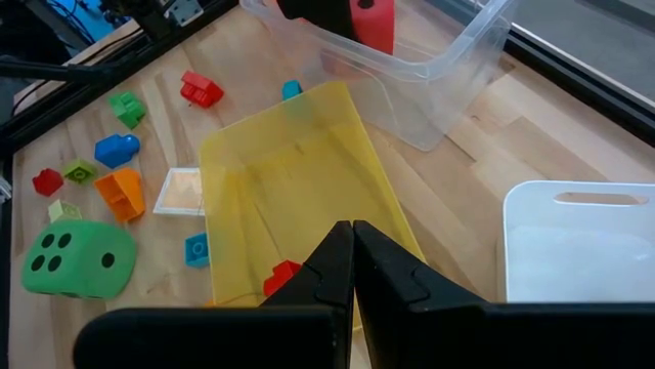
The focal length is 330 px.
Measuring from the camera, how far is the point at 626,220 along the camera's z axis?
278mm

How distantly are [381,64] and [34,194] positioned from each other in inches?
24.32

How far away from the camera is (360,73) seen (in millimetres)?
325

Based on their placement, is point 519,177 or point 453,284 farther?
point 519,177

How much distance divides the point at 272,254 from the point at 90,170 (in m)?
0.35

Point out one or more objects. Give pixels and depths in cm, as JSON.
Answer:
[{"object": "yellow tray", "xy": [292, 185], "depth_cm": 41.7}, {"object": "white tray", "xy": [578, 241], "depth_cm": 29.7}]

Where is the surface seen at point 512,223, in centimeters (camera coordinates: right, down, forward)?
(17.4, 3.7, 31.1)

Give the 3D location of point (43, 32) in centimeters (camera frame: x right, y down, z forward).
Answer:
(-136.0, -73.0, 159.1)

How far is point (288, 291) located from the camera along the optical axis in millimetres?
63

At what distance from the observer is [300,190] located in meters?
0.41

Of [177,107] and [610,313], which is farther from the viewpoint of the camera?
[177,107]

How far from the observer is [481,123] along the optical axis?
1.253ft

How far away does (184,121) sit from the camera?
1.732 ft

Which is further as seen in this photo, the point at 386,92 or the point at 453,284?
the point at 386,92

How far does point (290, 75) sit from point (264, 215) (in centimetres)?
22.9

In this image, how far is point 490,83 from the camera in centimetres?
40.2

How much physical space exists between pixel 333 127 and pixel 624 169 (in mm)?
308

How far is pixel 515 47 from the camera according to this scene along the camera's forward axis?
404 millimetres
